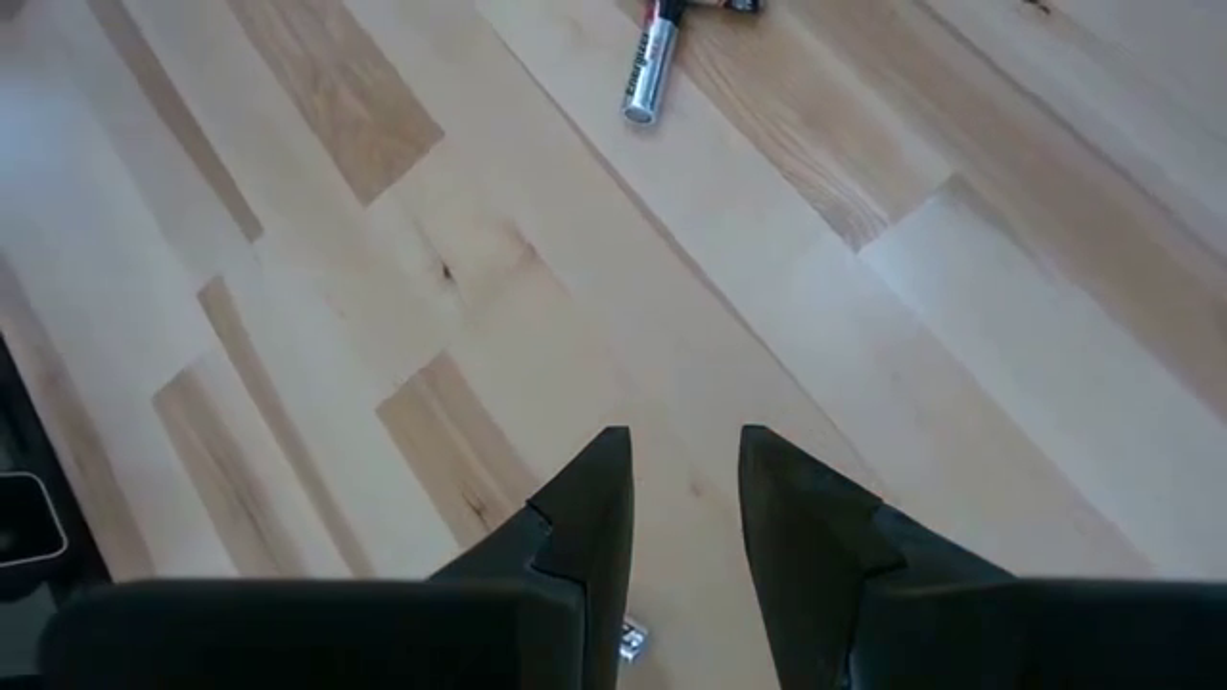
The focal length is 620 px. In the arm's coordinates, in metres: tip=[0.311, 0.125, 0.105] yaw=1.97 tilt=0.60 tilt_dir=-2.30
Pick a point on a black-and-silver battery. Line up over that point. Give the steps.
Black-and-silver battery: pixel (654, 56)
Going straight down, the gripper lands at: (743, 460)
Error right in the image ≈ -0.026 m
Error up in the image ≈ 0.148 m
Image right, in the arm's axes = (cos(yaw), sin(yaw)) = (cos(1.97), sin(1.97)) = (-0.389, 0.921)
Image up, in the arm's axes = (-sin(yaw), cos(yaw)) = (-0.921, -0.389)
Move = error right × image right + error up × image up = -0.026 × (-0.389, 0.921) + 0.148 × (-0.921, -0.389) = (-0.126, -0.082) m
New position = tip + move = (0.311, 0.125) + (-0.126, -0.082) = (0.185, 0.043) m
Distance to move = √((-0.126)² + (-0.082)²) = 0.150 m
Lined up before moving (within 0.02 m)? 0.150 ≥ 0.02, so no
